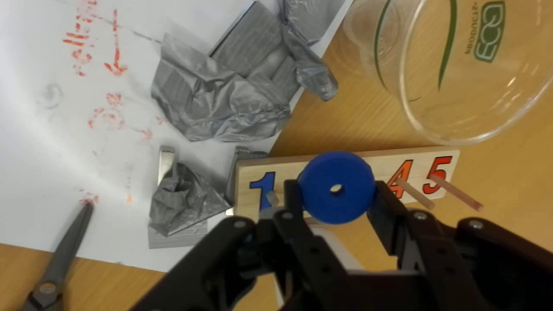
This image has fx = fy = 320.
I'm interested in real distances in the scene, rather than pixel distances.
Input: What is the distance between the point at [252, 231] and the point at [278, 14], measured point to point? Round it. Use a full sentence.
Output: The vector from the point at [252, 231] to the point at [278, 14] has a length of 15 cm.
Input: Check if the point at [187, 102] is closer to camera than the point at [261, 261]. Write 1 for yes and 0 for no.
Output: 0
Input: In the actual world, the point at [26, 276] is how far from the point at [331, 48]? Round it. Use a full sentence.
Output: The actual distance between the point at [26, 276] and the point at [331, 48] is close to 30 cm.
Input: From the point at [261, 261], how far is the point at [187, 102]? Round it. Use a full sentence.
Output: The distance from the point at [261, 261] to the point at [187, 102] is 14 cm.
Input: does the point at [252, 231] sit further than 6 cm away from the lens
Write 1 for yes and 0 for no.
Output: 1
